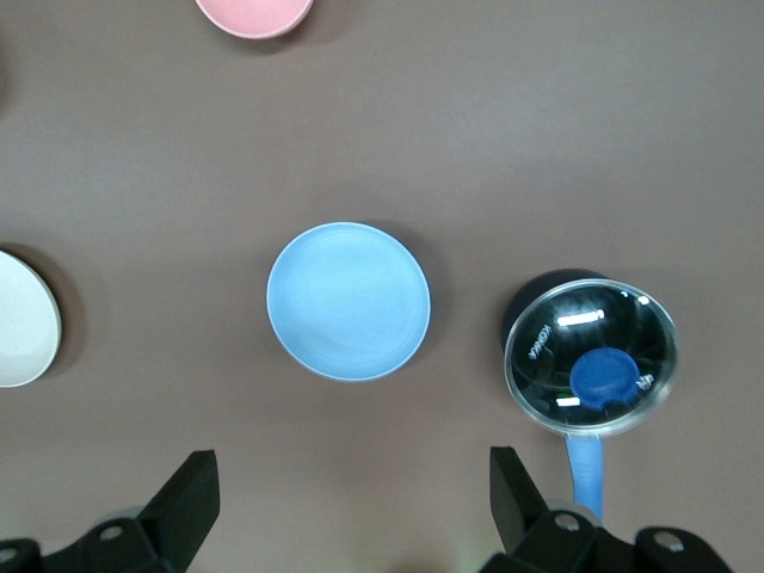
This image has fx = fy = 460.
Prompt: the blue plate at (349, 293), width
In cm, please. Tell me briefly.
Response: Edge to edge, the blue plate at (349, 293) spans 19.8 centimeters.

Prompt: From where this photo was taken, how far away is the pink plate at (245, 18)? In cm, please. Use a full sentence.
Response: In camera coordinates, the pink plate at (245, 18) has a depth of 49.8 centimeters.

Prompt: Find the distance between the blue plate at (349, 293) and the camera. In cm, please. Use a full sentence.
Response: The estimated depth of the blue plate at (349, 293) from the camera is 57.4 centimeters.

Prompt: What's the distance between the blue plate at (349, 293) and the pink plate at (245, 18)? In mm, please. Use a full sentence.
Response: The straight-line distance between the blue plate at (349, 293) and the pink plate at (245, 18) is 327 millimeters.

